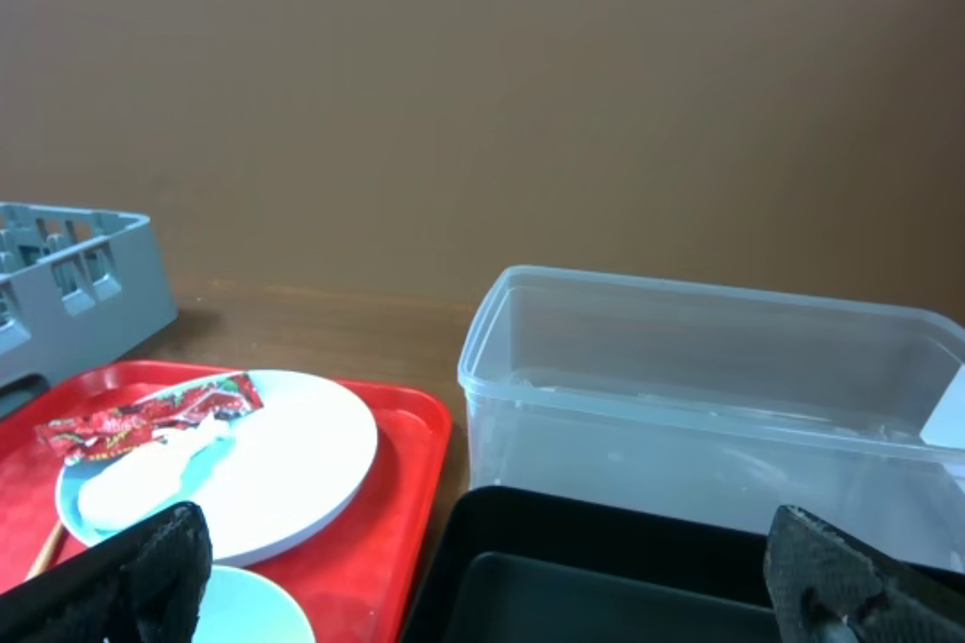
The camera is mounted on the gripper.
Once the photo is flipped left to right, which side of the frame holds the white plate located at x=272, y=481, left or right?
(A) right
(B) left
(A) right
Would the chopstick located at x=50, y=547 be on the right or left hand side of a person looking over the camera's shoulder?
(A) right
(B) left
(B) left
Suppose the planner flips the frame vertically. Which side, right or left, holds the white plate located at x=272, y=481?
(A) right
(B) left
(B) left
